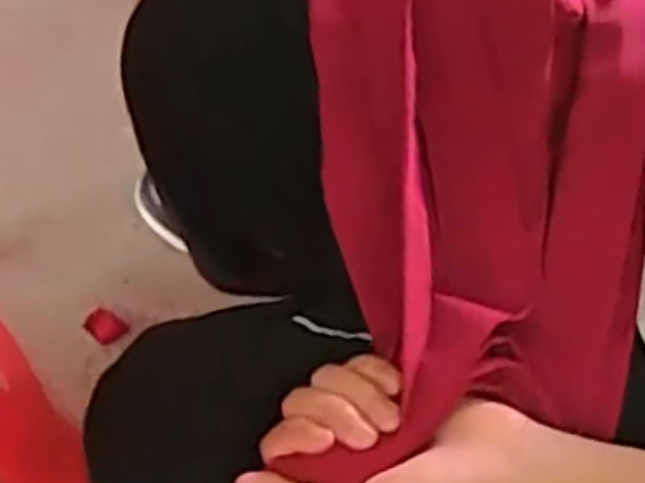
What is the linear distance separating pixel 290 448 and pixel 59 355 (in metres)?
0.697

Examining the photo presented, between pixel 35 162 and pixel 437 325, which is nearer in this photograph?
pixel 437 325

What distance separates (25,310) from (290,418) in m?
0.712

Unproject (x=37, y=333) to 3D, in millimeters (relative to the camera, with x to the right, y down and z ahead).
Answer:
(-314, 103, 1092)

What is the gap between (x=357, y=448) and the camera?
0.445 m

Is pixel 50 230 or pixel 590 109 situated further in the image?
pixel 50 230

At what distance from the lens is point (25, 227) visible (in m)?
1.109

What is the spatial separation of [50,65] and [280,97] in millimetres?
413

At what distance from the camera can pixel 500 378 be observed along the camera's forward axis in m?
0.460

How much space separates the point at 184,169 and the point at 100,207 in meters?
0.354

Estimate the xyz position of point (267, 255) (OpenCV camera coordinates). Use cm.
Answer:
(-4.9, 1.3, 87.5)

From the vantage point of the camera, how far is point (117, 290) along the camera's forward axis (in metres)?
1.100

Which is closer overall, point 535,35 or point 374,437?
point 374,437

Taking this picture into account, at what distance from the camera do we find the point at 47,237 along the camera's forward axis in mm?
1111

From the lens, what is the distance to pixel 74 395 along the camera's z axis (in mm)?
1083

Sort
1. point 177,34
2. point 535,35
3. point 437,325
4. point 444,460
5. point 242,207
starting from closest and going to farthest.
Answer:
point 444,460 → point 437,325 → point 535,35 → point 177,34 → point 242,207

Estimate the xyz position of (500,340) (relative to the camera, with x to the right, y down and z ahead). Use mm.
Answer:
(85, 47, 458)

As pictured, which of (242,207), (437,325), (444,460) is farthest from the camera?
(242,207)

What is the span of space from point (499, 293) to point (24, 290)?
2.432 ft

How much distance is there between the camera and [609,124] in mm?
517

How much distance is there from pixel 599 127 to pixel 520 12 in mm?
78

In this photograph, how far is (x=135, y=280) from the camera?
43.55 inches

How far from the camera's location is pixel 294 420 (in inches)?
17.95
